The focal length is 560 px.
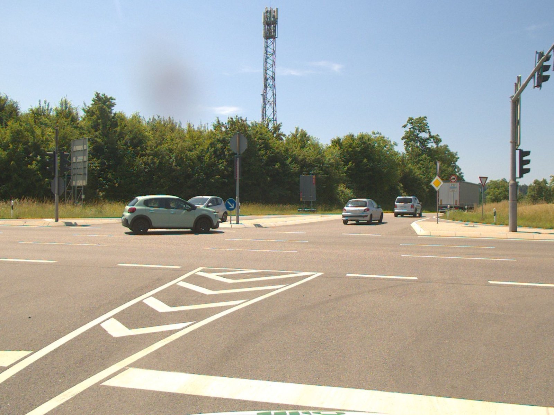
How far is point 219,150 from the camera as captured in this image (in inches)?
2426

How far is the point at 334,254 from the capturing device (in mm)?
15919

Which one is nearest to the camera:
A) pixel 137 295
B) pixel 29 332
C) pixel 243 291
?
pixel 29 332

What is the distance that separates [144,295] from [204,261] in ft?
16.3

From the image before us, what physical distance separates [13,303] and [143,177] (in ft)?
161

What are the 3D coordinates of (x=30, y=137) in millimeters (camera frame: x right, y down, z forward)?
(-21974, -5920, 49635)

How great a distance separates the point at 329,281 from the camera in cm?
1089

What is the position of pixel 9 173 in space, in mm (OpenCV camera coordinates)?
(-23427, -2852, 48699)

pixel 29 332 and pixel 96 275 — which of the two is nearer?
pixel 29 332

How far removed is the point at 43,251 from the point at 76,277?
555 cm

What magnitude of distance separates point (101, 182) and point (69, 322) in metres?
50.3

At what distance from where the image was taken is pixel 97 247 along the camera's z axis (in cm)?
1700

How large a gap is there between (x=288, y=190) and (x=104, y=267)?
56618mm

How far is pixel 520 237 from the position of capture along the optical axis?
22.2 meters

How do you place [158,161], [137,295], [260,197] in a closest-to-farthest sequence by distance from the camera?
1. [137,295]
2. [158,161]
3. [260,197]

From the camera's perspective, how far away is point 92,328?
21.6 ft

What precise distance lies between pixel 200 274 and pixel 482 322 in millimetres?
6019

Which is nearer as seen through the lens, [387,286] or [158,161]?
[387,286]

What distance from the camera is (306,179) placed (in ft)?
205

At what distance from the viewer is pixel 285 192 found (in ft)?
216

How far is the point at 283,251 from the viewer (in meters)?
16.3

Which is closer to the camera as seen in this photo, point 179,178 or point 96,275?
point 96,275

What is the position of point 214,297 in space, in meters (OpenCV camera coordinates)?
(-0.99, 1.36, 8.92)
